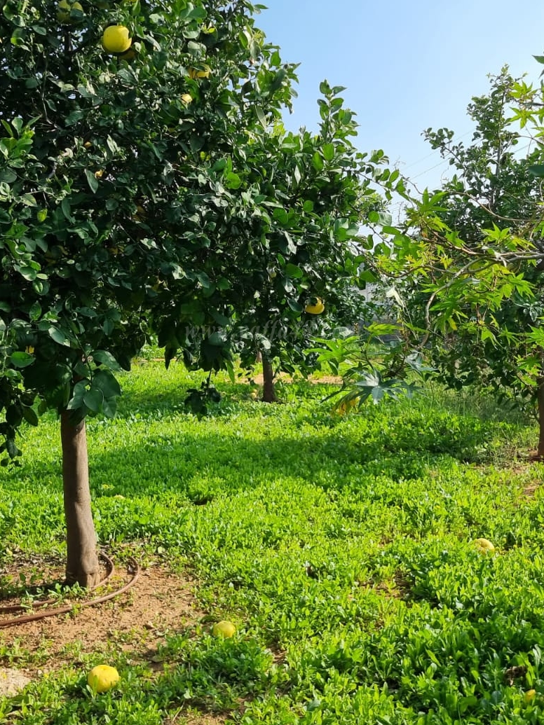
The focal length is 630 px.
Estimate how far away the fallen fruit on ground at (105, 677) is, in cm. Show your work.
Endpoints: (86, 678), (120, 678)
Physical span ≈ 13.5 cm
Span in the image = 120 − 86 = 34 px
Distance from the camera = focal length × physical span / span in the image = 630 × 13.5 / 34 = 250.1 cm
